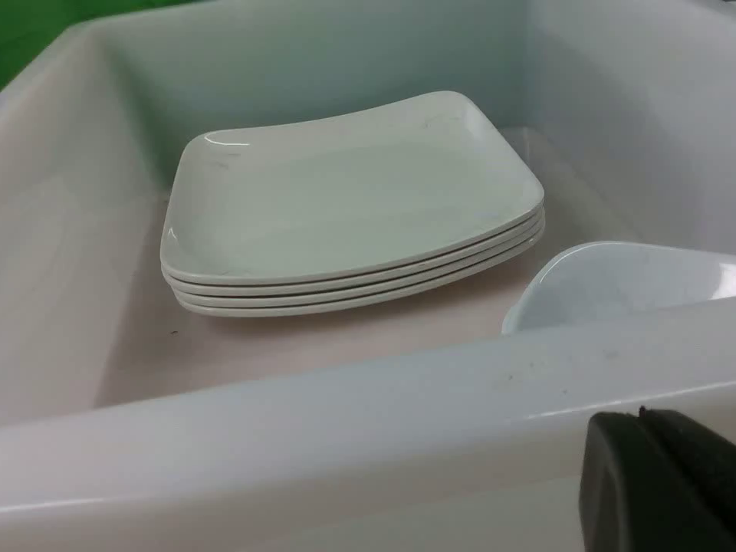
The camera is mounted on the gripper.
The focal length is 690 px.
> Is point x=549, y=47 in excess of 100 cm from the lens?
no
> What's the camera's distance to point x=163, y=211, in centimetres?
54.9 cm
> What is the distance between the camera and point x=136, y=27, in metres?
0.547 m
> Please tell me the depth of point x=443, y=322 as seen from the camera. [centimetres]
39.7 cm
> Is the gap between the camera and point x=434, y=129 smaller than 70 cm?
yes
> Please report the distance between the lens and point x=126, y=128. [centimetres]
53.4 cm
